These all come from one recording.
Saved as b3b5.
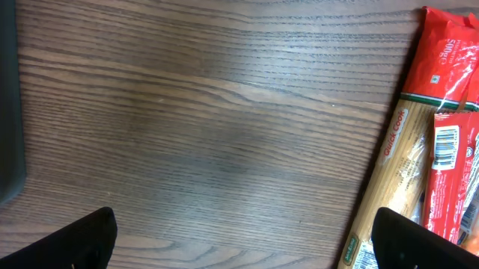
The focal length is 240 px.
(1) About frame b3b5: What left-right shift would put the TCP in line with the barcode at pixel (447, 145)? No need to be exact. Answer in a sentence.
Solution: To line the gripper up with the barcode at pixel (447, 145), it needs to move 15cm right.
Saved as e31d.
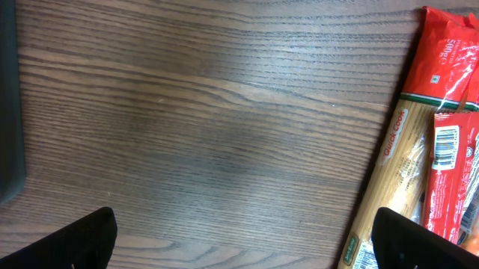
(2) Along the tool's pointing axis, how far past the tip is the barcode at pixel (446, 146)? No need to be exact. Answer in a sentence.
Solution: In the gripper's forward direction, the gap from the tips to the barcode at pixel (446, 146) measures 8cm.
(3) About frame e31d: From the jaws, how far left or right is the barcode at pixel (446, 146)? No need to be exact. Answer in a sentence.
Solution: With respect to the gripper tips, the lateral displacement of the barcode at pixel (446, 146) is 15cm right.
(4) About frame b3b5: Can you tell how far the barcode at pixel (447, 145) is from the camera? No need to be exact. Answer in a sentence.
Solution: The barcode at pixel (447, 145) has a depth from the camera of 17cm.
